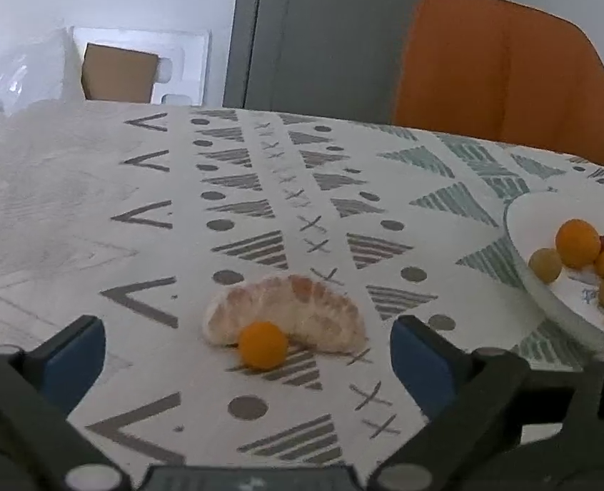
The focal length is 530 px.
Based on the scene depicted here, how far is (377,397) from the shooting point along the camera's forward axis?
0.26 meters

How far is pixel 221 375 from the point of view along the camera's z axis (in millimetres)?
257

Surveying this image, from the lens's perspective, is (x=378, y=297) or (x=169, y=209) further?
(x=169, y=209)

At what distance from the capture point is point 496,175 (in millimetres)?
514

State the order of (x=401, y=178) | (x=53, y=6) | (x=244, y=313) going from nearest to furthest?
(x=244, y=313) < (x=401, y=178) < (x=53, y=6)

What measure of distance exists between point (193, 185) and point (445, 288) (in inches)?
7.90

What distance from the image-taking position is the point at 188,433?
8.81 inches

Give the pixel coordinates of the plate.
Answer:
[566, 297]

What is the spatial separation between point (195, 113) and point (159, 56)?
1.23 meters

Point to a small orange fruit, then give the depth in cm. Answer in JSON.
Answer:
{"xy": [263, 344], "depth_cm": 25.9}

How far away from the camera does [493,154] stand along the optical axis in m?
0.57

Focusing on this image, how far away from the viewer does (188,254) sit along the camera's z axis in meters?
0.32

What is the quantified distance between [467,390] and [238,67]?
5.667 ft

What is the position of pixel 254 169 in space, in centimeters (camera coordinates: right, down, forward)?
(-3.9, -6.3, 43.8)

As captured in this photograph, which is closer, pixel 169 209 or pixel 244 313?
pixel 244 313

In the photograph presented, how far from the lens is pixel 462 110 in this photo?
0.81 meters

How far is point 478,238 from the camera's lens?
0.41 metres

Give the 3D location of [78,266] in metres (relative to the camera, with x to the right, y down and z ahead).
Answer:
(-0.131, 0.014, 0.295)
